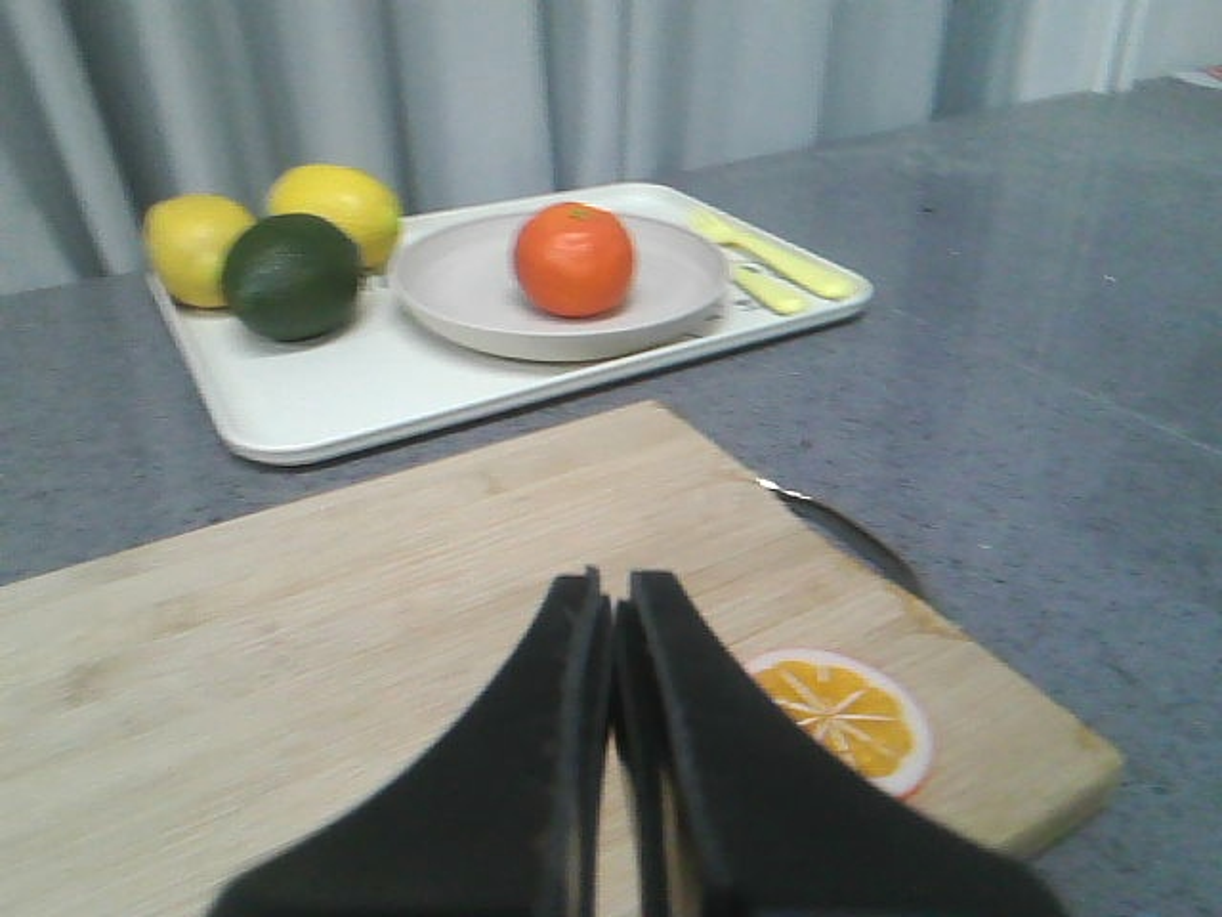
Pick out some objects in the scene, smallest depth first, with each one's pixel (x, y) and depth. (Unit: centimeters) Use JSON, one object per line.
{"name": "citrus slice", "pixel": [848, 705], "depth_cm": 27.5}
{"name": "wooden cutting board", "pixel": [174, 713], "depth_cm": 27.7}
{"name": "white tray", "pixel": [384, 379], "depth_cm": 48.2}
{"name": "orange fruit", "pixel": [569, 258], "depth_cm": 50.8}
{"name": "yellow lemon", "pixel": [188, 239], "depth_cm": 52.1}
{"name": "yellow lemon", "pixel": [363, 207], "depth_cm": 56.8}
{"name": "light gray plate", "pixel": [459, 281], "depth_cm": 57.9}

